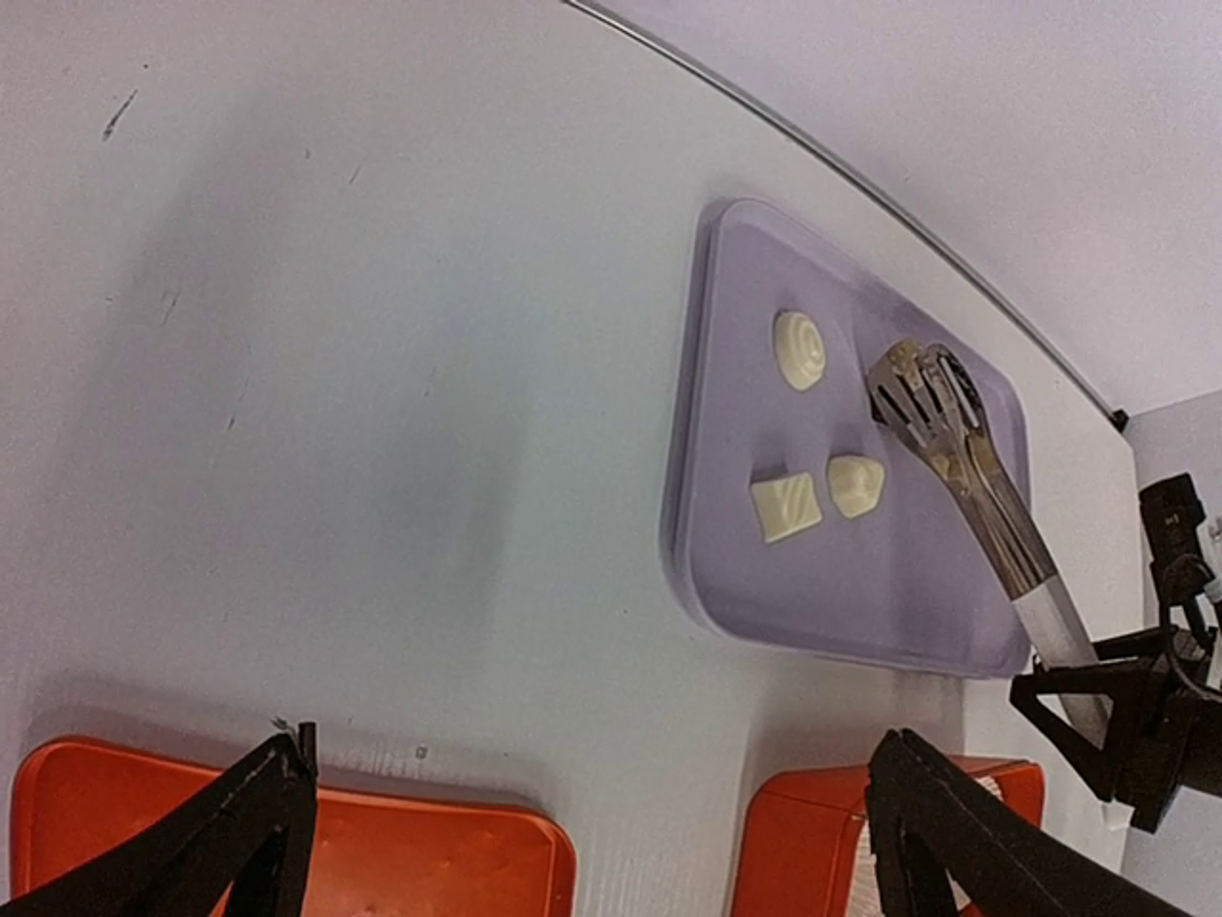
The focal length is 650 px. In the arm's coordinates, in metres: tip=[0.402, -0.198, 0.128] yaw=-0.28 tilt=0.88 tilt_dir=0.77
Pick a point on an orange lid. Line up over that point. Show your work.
Orange lid: pixel (411, 860)
Where the gripper would land: (399, 704)
Offset right in the picture ≈ 0.003 m
Offset up in the picture ≈ -0.054 m
Picture right, in the arm's axes = (cos(yaw), sin(yaw)) = (cos(-0.28), sin(-0.28)) = (0.961, -0.276)
Picture up, in the arm's axes = (-sin(yaw), cos(yaw)) = (0.276, 0.961)
Move = offset right × picture right + offset up × picture up = 0.003 × (0.961, -0.276) + (-0.054) × (0.276, 0.961) = (-0.012, -0.053) m
Goal = tip + move = (0.402, -0.198) + (-0.012, -0.053) = (0.390, -0.251) m
Distance to move = √((-0.012)² + (-0.053)²) = 0.054 m
Already lined up (within 0.02 m)? 0.054 ≥ 0.02, so no
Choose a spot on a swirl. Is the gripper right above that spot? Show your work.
Swirl: pixel (800, 348)
Where the gripper would land: (399, 704)
Offset right in the picture ≈ 0.177 m
Offset up in the picture ≈ 0.158 m
Picture right, in the arm's axes = (cos(yaw), sin(yaw)) = (cos(-0.28), sin(-0.28)) = (0.961, -0.276)
Picture up, in the arm's axes = (-sin(yaw), cos(yaw)) = (0.276, 0.961)
Move = offset right × picture right + offset up × picture up = 0.177 × (0.961, -0.276) + 0.158 × (0.276, 0.961) = (0.214, 0.103) m
Goal = tip + move = (0.402, -0.198) + (0.214, 0.103) = (0.616, -0.095) m
Distance to move = √(0.214² + 0.103²) = 0.237 m
Lined up (within 0.02 m)? 0.237 ≥ 0.02, so no
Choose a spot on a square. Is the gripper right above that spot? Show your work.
Square: pixel (783, 507)
Where the gripper would land: (399, 704)
Offset right in the picture ≈ 0.155 m
Offset up in the picture ≈ 0.077 m
Picture right, in the arm's axes = (cos(yaw), sin(yaw)) = (cos(-0.28), sin(-0.28)) = (0.961, -0.276)
Picture up, in the arm's axes = (-sin(yaw), cos(yaw)) = (0.276, 0.961)
Move = offset right × picture right + offset up × picture up = 0.155 × (0.961, -0.276) + 0.077 × (0.276, 0.961) = (0.170, 0.031) m
Goal = tip + move = (0.402, -0.198) + (0.170, 0.031) = (0.572, -0.167) m
Distance to move = √(0.170² + 0.031²) = 0.173 m
Lined up (within 0.02 m)? 0.173 ≥ 0.02, so no
